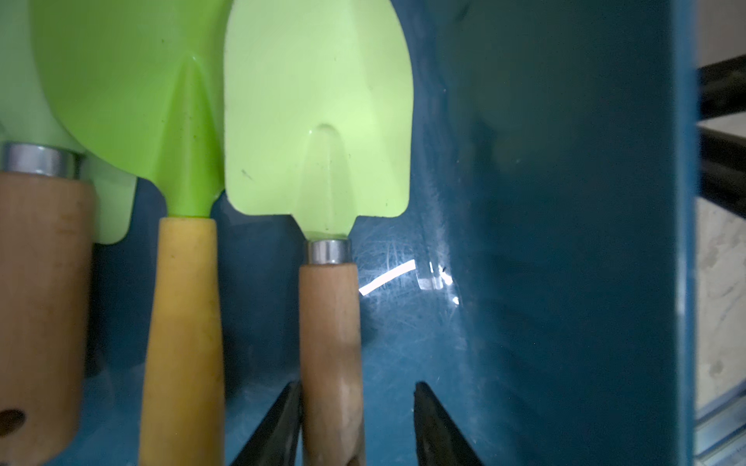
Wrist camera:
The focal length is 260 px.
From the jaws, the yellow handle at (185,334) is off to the left as seen in the photo.
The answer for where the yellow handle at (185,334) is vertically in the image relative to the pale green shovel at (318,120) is down.
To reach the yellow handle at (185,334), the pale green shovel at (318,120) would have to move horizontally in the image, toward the left.
